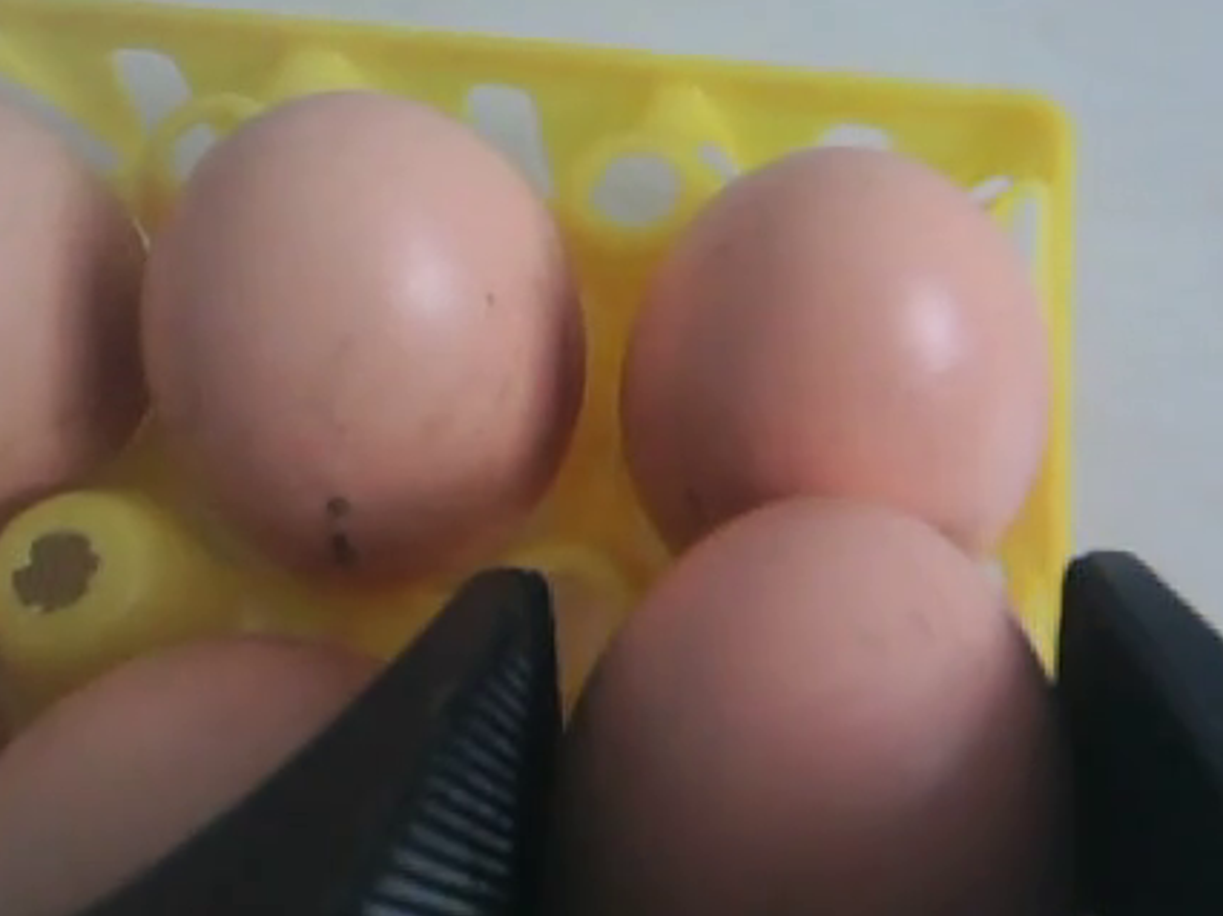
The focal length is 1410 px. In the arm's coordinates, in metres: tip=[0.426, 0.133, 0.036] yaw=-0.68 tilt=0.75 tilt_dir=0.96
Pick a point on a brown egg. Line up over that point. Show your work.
Brown egg: at (808, 788)
Spot straight below the gripper: (803, 669)
Offset right in the picture ~ 0.001 m
Offset up in the picture ~ -0.011 m
Picture right, in the arm's axes = (cos(yaw), sin(yaw)) = (cos(-0.68), sin(-0.68)) = (0.778, -0.629)
Picture up, in the arm's axes = (-sin(yaw), cos(yaw)) = (0.629, 0.778)
Move = offset right * picture right + offset up * picture up = 0.001 * (0.778, -0.629) + (-0.011) * (0.629, 0.778) = (-0.006, -0.009) m
New position = tip + move = (0.426, 0.133) + (-0.006, -0.009) = (0.420, 0.124) m
Distance to move = sqrt((-0.006)**2 + (-0.009)**2) = 0.011 m
Lined up before moving (within 0.02 m)? 0.011 < 0.02, so yes
